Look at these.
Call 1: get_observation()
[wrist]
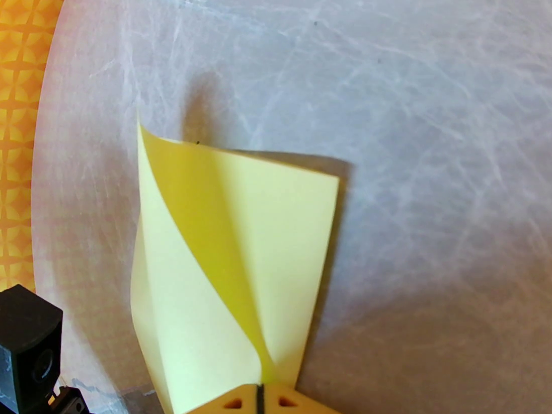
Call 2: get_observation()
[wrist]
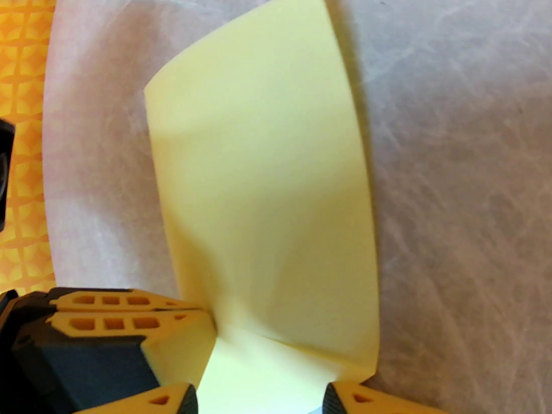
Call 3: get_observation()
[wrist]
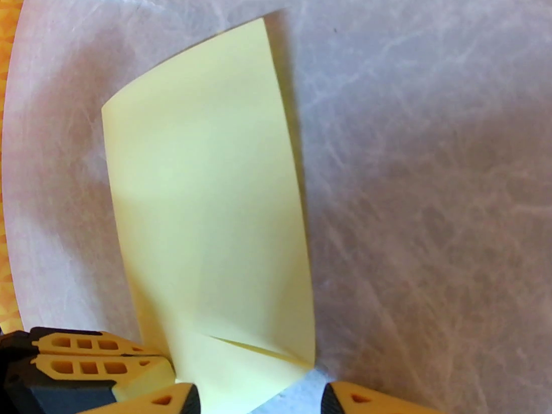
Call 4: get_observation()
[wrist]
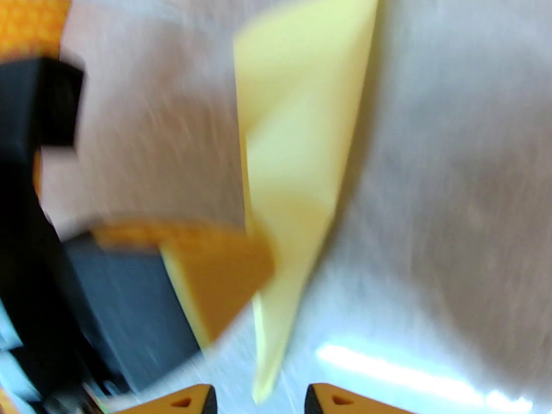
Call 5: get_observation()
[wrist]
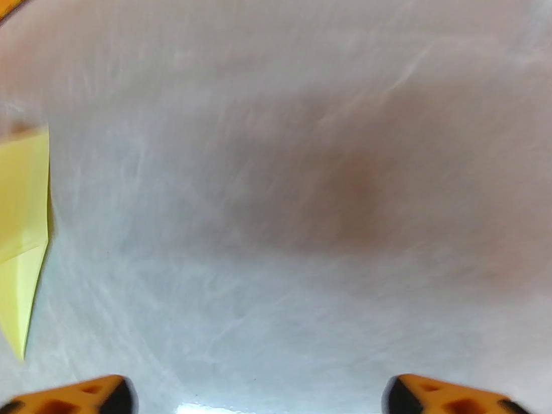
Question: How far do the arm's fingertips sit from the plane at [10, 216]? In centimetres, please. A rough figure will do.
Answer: 26 centimetres

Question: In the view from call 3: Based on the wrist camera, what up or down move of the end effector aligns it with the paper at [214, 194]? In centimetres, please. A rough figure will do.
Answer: 4 centimetres up

